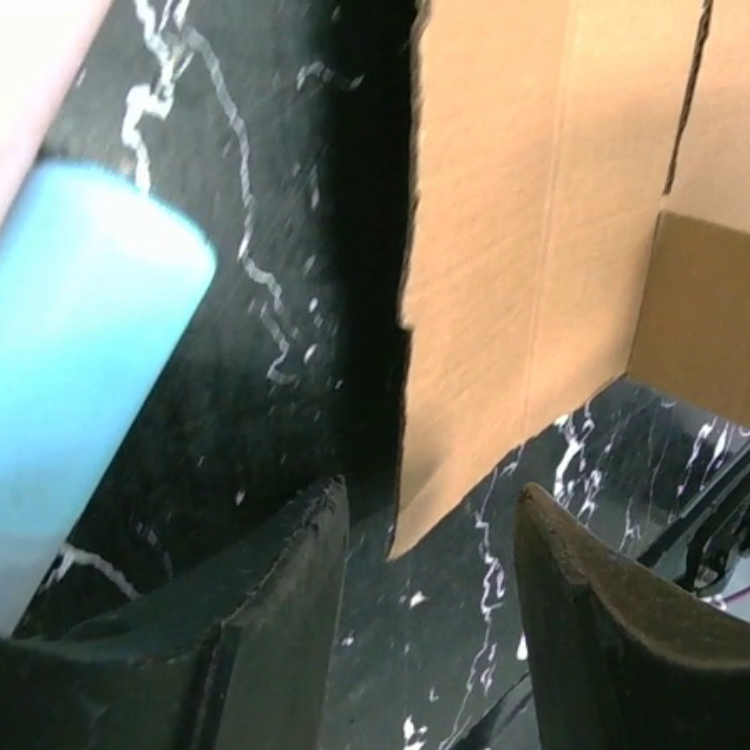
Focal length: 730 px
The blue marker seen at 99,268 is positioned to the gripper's left.
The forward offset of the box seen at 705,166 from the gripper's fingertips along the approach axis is 12.5 cm.
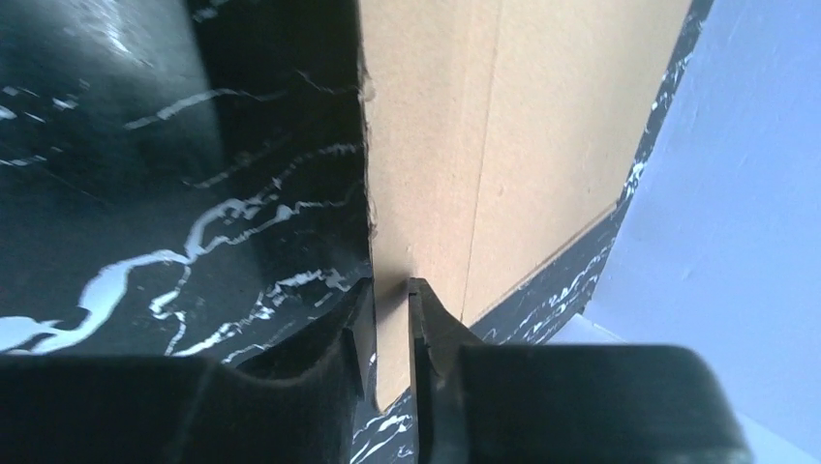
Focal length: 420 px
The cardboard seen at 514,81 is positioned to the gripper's right.
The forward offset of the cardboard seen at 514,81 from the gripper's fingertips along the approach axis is 4.5 cm.
